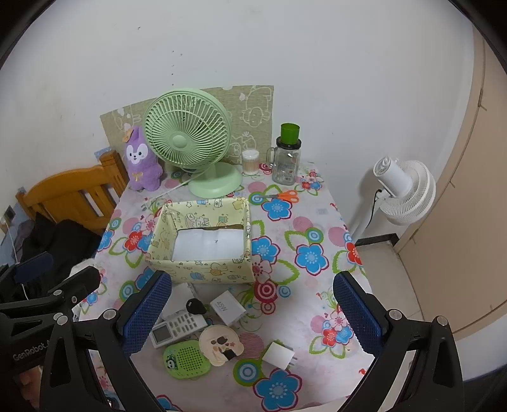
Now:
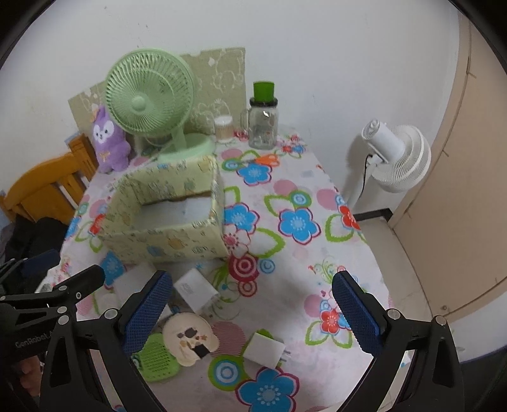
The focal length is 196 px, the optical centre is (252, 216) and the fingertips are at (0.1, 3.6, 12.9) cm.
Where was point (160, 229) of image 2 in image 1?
[205, 262]
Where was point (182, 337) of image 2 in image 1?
[215, 343]
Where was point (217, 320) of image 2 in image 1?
[243, 331]
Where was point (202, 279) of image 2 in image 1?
[233, 299]
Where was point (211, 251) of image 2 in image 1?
[242, 278]
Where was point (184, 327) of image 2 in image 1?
[217, 336]
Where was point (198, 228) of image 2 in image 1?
[236, 263]
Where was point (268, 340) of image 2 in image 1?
[281, 348]
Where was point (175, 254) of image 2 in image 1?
[212, 279]
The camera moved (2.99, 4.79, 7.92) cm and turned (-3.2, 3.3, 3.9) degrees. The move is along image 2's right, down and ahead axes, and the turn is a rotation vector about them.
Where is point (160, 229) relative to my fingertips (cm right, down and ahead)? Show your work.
In image 1: (205, 262)
Lens distortion: too large to triangulate
Depth by eye ≈ 24.0 cm
Right of the camera ≈ -12.2 cm
Down from the camera ≈ 1.7 cm
Offset = (right, down, depth) - fingertips = (-12.2, 1.7, 24.0) - (0.1, 3.6, 12.9) = (-12.3, -1.9, 11.1) cm
Between the fingers? no
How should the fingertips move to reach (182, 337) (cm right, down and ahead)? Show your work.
In image 1: (215, 343)
Lens distortion: too large to triangulate
Depth by eye ≈ 22.5 cm
Right of the camera ≈ -9.8 cm
Down from the camera ≈ 16.9 cm
Offset = (right, down, depth) - fingertips = (-9.8, 16.9, 22.5) - (0.1, 3.6, 12.9) = (-9.9, 13.3, 9.6) cm
Between the fingers? no
